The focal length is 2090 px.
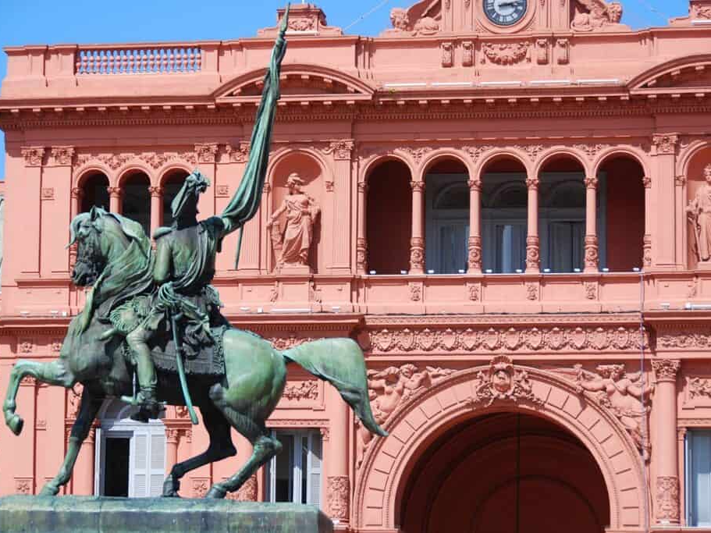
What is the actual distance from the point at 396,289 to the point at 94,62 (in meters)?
9.97

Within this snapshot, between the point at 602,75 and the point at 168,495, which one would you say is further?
the point at 602,75

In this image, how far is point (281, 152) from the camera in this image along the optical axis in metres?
52.3

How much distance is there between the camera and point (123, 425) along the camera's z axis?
52.6 m

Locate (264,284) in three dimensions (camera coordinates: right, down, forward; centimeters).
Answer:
(-227, 45, 5192)

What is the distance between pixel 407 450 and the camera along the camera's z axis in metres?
50.9

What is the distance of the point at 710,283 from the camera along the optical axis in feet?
165

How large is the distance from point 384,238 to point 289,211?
10.9 feet

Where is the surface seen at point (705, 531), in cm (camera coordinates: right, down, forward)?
(827, 625, 4922)

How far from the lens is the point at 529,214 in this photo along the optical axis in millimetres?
51327

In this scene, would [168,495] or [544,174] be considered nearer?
[168,495]

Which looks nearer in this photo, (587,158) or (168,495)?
(168,495)

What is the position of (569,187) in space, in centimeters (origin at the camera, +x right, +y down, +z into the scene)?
(551, -203, 5370)

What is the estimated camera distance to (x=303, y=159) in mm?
52474

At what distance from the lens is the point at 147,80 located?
175 feet

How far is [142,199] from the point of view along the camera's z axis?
54.9m

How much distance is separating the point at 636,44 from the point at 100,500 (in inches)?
1229

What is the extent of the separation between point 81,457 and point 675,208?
1588 centimetres

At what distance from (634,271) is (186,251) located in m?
27.5

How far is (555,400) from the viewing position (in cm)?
5054

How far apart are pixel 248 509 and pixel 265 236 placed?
94.9 ft
